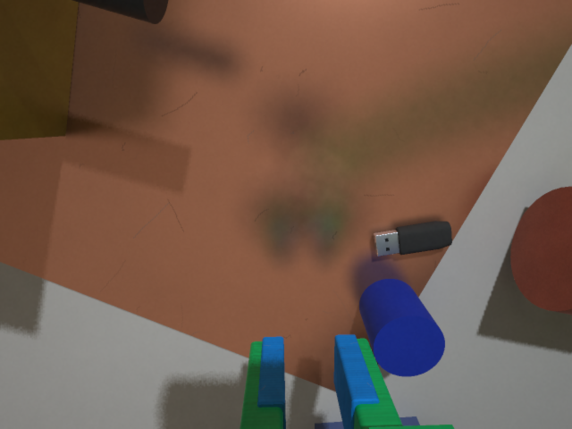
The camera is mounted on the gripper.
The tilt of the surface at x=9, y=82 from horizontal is 90 deg.
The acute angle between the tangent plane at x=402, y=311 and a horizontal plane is 90 deg.
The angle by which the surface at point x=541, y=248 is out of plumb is 0 deg.
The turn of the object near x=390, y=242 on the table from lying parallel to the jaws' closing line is 9 deg.
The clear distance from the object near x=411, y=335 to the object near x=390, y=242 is 0.017 metres.
